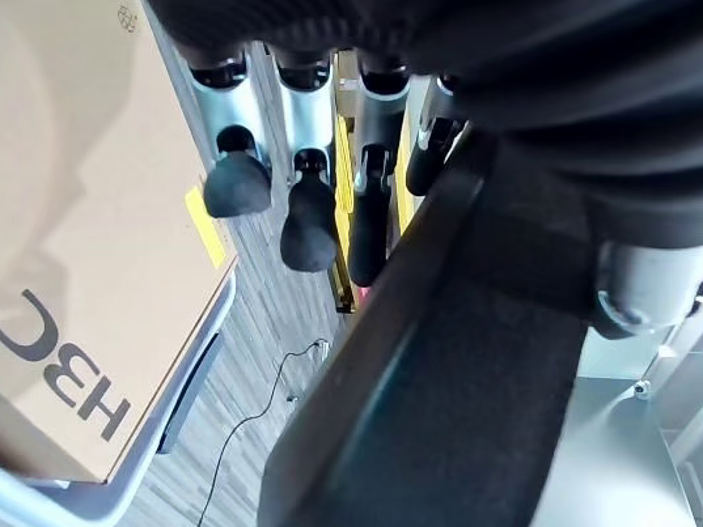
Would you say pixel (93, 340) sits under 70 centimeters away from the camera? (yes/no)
yes
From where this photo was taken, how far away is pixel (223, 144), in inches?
5.6
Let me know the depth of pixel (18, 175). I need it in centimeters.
24.8
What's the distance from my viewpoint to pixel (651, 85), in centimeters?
6.2
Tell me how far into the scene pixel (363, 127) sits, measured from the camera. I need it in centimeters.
14.3
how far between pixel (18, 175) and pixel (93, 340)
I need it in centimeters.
12.4
